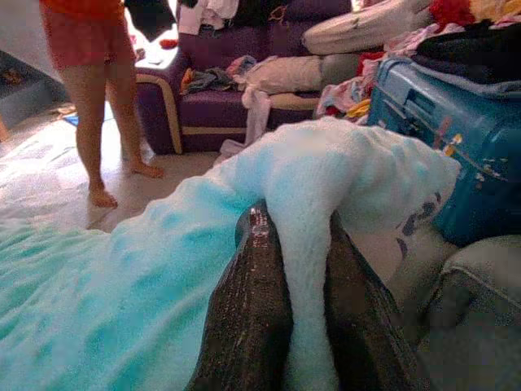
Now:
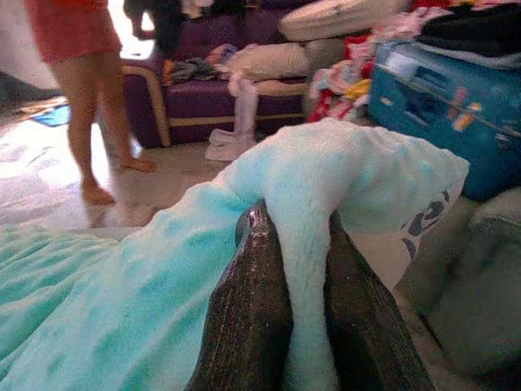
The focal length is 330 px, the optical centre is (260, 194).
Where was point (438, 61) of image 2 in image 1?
[431, 84]
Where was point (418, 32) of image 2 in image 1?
[415, 52]
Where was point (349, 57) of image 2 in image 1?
[361, 73]
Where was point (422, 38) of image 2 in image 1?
[417, 58]
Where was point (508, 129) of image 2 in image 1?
[486, 167]
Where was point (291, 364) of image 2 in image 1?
on the gripper
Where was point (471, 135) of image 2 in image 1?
hidden
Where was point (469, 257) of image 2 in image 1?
[439, 309]
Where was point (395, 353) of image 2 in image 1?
on the gripper
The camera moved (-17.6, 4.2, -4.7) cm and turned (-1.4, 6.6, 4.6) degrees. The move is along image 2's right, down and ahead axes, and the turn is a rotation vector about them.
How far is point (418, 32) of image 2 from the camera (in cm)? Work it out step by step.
Same point in image 1: (415, 52)
Lens distortion: small
Without the rotation = (415, 52) rotated by (1.4, -6.6, -4.6) degrees = (361, 39)
Shift in x = 361 - 418 = -57 px
Pixels from centre = 361 - 260 = 101 px
Depth = (focal length * move right - pixels from centre * move ahead) / shift = (330 * (-17.6) - 101 * (-4.7)) / (-57) = (-5808 - (-474.7)) / (-57) = -5333.3 / (-57) = 93.6 cm
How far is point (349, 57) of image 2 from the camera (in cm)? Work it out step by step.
Same point in image 1: (361, 73)
Lens distortion: small
Without the rotation = (361, 73) rotated by (1.4, -6.6, -4.6) degrees = (311, 61)
Shift in x = 311 - 349 = -38 px
Pixels from centre = 311 - 260 = 51 px
Depth = (focal length * move right - pixels from centre * move ahead) / shift = (330 * (-17.6) - 51 * (-4.7)) / (-38) = (-5808 - (-239.7)) / (-38) = -5568.3 / (-38) = 146.5 cm
